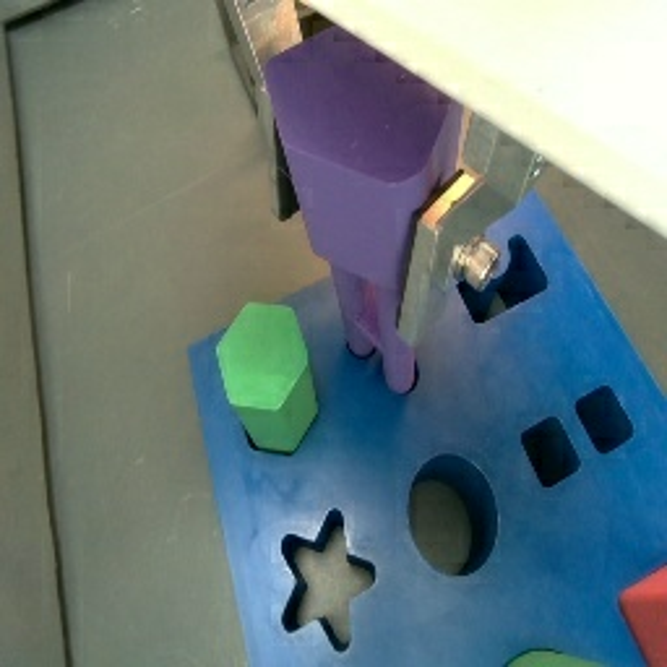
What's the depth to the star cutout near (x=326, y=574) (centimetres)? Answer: 23.8 centimetres
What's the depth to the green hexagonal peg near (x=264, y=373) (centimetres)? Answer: 17.5 centimetres
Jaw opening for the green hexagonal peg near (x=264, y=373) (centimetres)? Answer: 3.6 centimetres
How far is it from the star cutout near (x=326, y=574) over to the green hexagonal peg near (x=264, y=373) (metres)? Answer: 0.115 metres
